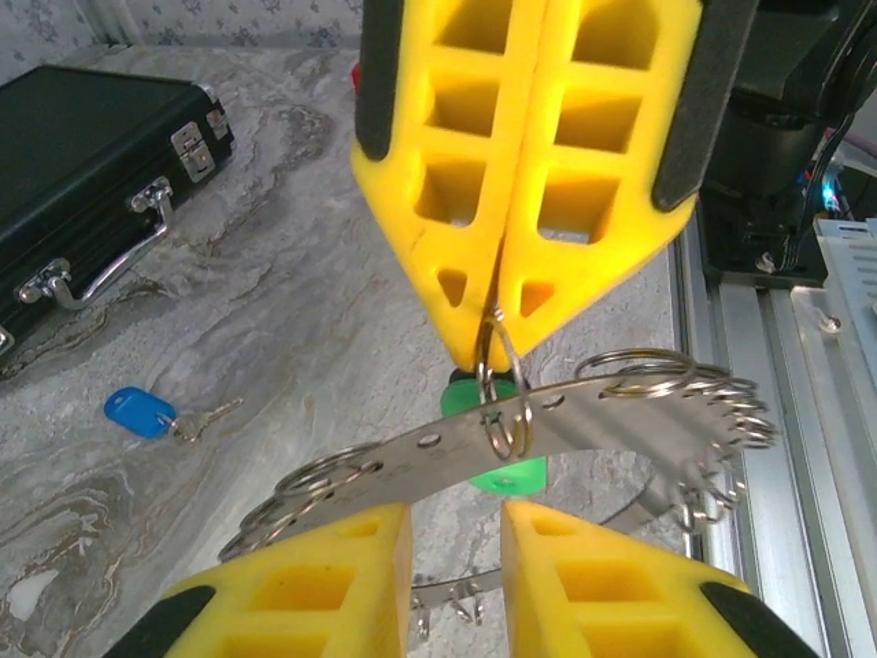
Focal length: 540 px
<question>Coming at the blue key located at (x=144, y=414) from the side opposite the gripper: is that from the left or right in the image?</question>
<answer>left</answer>
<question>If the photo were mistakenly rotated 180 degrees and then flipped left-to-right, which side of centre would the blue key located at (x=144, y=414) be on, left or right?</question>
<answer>left</answer>
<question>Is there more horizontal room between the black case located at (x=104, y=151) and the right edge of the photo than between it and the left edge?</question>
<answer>yes</answer>
